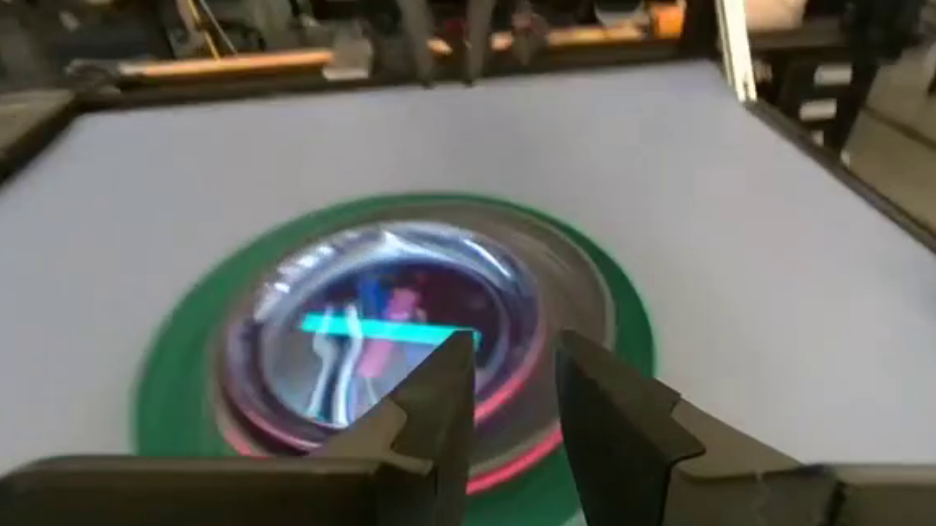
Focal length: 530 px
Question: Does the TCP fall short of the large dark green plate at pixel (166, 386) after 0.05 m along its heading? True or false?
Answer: true

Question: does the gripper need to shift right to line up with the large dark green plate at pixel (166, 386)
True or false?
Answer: false

